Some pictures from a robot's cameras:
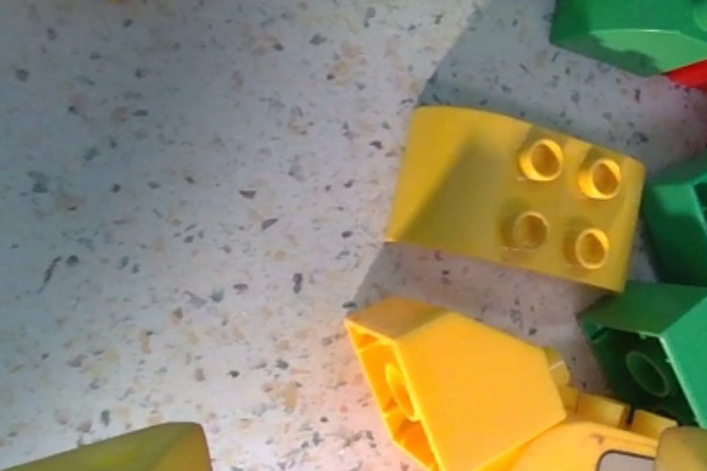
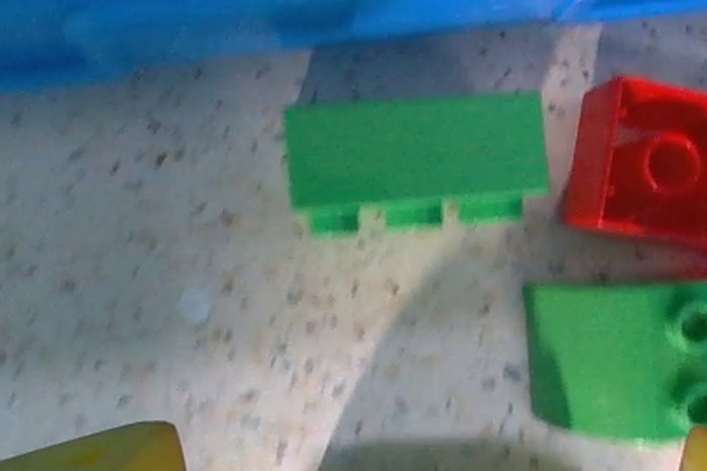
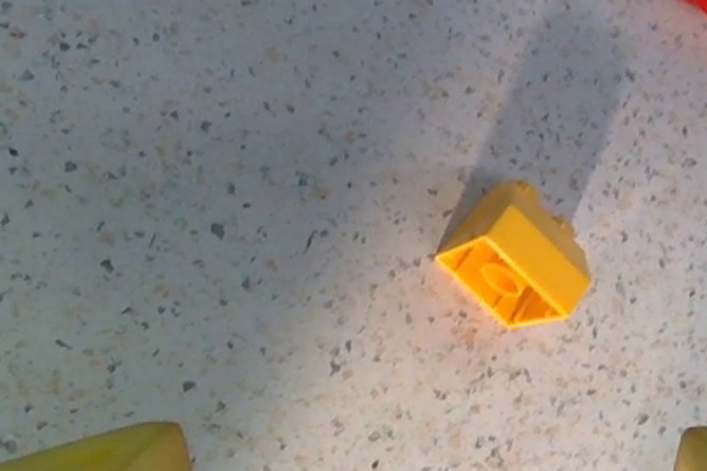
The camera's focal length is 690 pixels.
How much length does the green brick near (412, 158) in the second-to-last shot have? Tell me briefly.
My estimate is 1.9 inches.

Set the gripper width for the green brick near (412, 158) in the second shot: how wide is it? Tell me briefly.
Approximately 0.9 inches.

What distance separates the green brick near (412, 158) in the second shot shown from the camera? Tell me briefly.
Its depth is about 4.8 inches.

